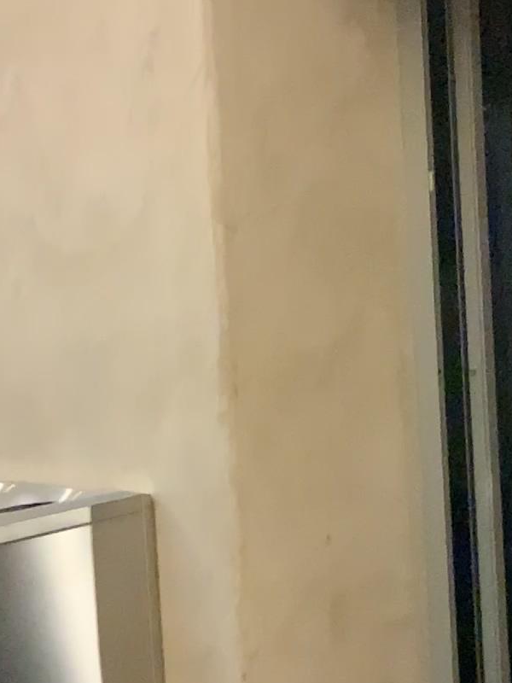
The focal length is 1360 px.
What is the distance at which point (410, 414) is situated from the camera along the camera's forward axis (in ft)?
11.9

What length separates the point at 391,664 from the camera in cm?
360

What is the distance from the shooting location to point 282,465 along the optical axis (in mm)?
3377

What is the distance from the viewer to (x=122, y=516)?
3.35 metres

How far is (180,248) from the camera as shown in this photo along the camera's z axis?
10.9ft

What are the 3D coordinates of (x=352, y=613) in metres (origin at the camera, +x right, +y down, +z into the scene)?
(0.25, 0.71, 3.52)

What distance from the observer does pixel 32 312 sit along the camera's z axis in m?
3.77

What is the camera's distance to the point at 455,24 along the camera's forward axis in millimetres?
3535

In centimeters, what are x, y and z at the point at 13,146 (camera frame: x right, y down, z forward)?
(-65, -53, 377)

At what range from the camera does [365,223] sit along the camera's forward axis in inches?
139

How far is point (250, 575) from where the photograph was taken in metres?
3.34
